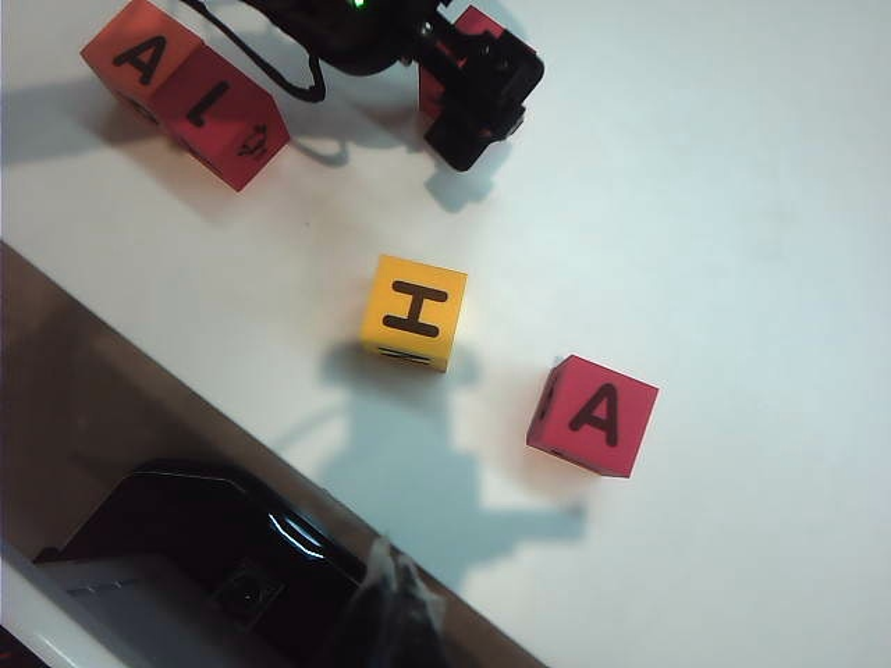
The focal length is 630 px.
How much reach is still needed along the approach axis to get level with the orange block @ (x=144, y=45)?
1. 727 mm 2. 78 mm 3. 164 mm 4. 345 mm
4. 345 mm
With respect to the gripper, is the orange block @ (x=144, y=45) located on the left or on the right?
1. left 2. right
1. left
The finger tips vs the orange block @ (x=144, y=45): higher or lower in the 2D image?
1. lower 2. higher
1. lower
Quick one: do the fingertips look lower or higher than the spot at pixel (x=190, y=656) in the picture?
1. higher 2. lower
1. higher
